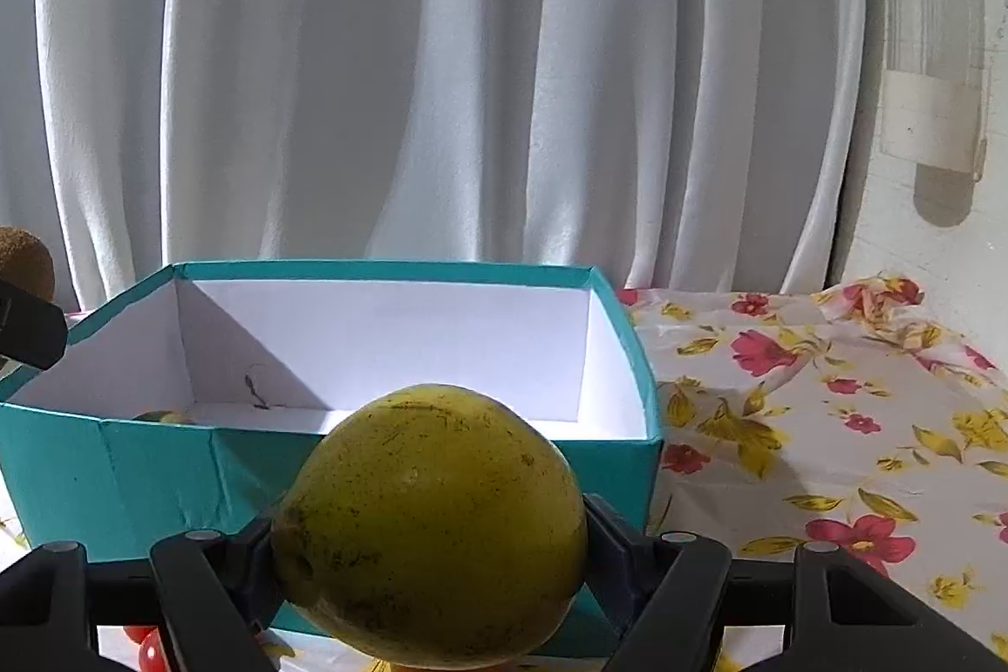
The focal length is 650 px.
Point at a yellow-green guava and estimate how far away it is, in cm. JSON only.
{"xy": [431, 539], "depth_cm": 9.4}
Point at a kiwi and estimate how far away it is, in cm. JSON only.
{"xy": [25, 256], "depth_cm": 15.6}
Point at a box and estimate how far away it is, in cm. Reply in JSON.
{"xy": [169, 469], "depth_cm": 22.7}
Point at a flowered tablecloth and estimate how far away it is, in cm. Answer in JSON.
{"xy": [867, 426], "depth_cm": 40.8}
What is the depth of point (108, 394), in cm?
34.7
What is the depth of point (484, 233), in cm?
61.5
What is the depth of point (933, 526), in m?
0.297
